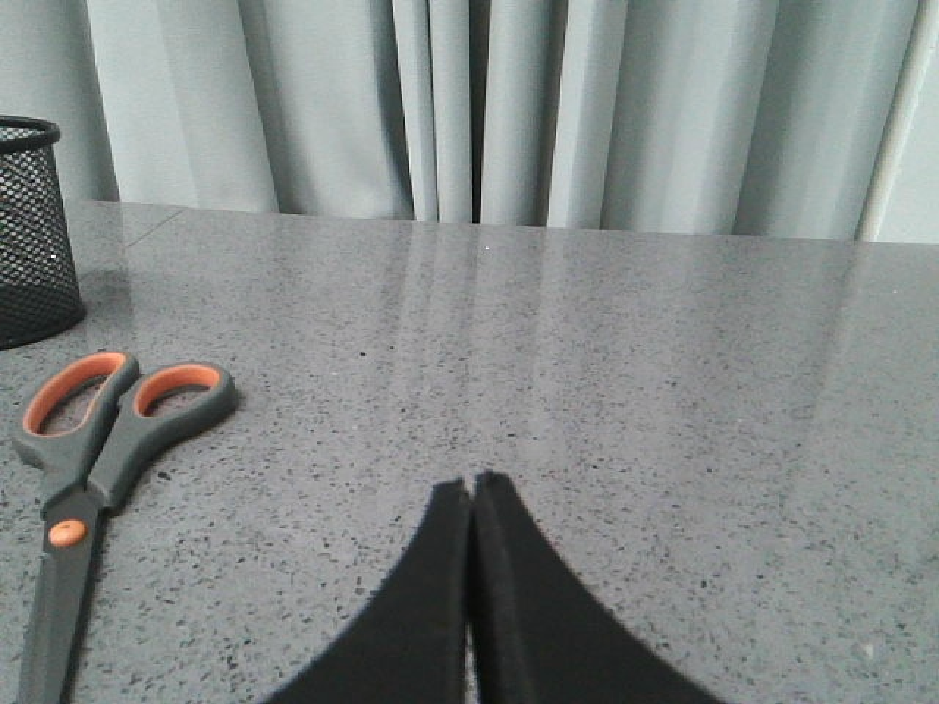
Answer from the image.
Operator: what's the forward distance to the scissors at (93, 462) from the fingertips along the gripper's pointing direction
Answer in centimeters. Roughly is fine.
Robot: 13 centimeters
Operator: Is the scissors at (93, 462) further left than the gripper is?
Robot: yes
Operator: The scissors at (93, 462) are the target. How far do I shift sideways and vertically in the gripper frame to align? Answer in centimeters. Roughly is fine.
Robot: 14 centimeters left, 6 centimeters down
